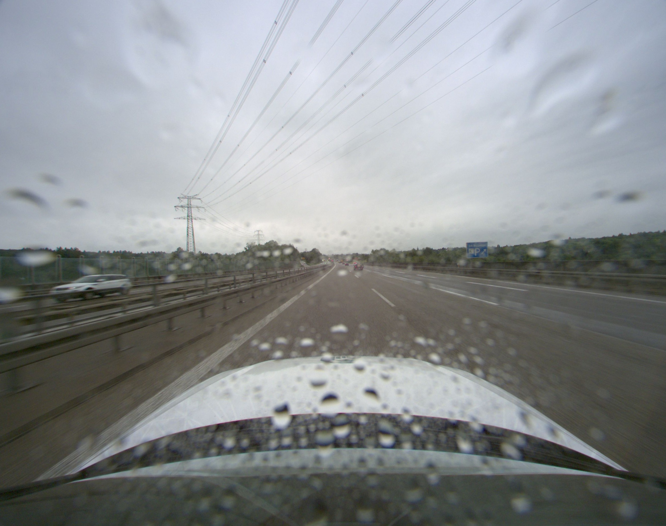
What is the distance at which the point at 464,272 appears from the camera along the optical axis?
100ft

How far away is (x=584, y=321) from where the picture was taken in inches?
244

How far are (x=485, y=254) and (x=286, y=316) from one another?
2751 centimetres

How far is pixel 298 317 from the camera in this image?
7.22 metres

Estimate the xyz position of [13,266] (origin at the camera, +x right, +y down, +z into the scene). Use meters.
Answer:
(-25.18, 0.40, 19.36)

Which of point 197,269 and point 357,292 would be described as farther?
point 197,269

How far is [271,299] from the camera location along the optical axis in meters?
10.7

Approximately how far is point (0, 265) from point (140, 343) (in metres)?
25.4

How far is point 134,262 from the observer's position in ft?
101

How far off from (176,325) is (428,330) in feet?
19.4

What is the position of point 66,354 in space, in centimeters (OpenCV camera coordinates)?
(-342, 116, 315)

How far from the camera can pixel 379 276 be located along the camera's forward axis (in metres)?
28.7

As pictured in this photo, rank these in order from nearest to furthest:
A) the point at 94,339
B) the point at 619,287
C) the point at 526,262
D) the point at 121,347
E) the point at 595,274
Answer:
the point at 94,339
the point at 121,347
the point at 619,287
the point at 595,274
the point at 526,262

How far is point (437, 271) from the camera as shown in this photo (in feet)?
123

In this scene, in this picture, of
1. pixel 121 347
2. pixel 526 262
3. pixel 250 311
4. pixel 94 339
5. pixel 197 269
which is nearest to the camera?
pixel 94 339

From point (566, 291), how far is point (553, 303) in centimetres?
452

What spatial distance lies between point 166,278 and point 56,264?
13.8m

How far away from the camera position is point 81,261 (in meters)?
24.4

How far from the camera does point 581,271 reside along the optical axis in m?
15.9

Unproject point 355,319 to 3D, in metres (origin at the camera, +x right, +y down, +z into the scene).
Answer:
(0.52, 1.61, 7.02)

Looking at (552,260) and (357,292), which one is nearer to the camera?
(357,292)

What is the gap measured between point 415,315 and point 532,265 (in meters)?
18.4

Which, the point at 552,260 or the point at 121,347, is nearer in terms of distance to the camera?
the point at 121,347
